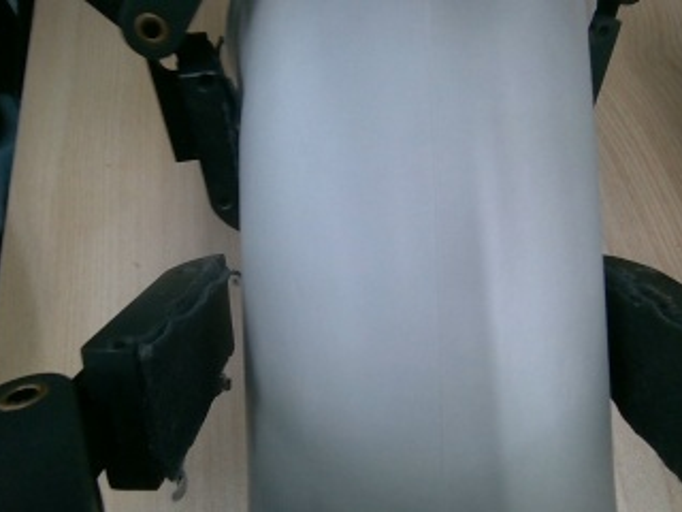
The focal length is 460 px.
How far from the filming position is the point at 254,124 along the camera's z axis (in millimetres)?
76

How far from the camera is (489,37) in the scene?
0.224 ft

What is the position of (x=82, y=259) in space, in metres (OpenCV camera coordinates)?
(-0.110, 0.001, 0.203)

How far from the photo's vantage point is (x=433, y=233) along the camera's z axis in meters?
0.066

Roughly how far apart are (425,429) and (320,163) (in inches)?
1.65

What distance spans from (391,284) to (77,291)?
6.92 inches

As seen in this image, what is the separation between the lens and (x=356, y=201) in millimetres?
67

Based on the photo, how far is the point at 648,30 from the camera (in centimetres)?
19.9

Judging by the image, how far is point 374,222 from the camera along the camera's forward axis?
6.7cm

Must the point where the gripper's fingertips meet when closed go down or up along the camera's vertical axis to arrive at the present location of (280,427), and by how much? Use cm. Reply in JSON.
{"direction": "down", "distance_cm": 2.0}

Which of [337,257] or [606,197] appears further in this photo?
[606,197]

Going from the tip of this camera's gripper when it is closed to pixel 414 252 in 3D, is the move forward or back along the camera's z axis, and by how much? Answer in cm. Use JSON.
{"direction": "back", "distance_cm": 4.6}

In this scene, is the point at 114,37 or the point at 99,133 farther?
the point at 114,37

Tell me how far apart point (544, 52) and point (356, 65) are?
0.030m

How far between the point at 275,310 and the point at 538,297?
0.132 ft

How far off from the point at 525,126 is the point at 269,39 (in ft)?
0.138

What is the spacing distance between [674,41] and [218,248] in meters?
0.218

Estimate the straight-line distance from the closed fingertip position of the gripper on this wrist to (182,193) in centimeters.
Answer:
13.2

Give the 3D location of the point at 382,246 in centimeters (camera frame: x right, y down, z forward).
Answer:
(0.6, -0.1, 6.6)

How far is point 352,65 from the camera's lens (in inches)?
2.69

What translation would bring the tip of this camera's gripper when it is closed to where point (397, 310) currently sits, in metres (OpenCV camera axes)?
(-0.007, 0.001, -0.045)

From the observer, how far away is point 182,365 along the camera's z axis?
7.3cm

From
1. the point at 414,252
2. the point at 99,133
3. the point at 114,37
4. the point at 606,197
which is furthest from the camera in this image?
the point at 114,37

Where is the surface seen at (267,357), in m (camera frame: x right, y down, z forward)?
(-0.011, 0.016, 0.074)

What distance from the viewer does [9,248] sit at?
0.693 feet

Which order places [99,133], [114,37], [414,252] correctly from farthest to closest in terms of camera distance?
[114,37]
[99,133]
[414,252]
